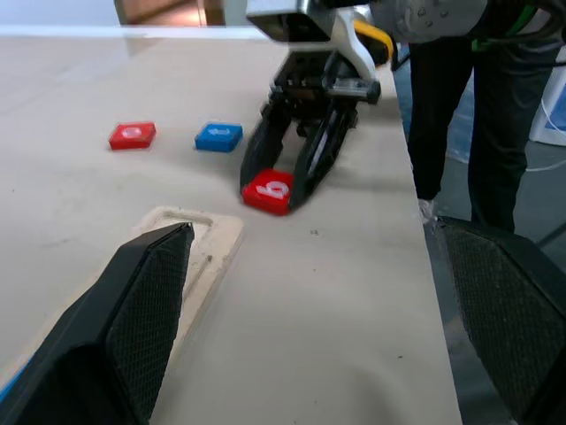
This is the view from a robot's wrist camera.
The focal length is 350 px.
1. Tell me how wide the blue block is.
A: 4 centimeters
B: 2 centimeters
A
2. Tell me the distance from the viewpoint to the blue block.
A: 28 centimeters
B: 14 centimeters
A
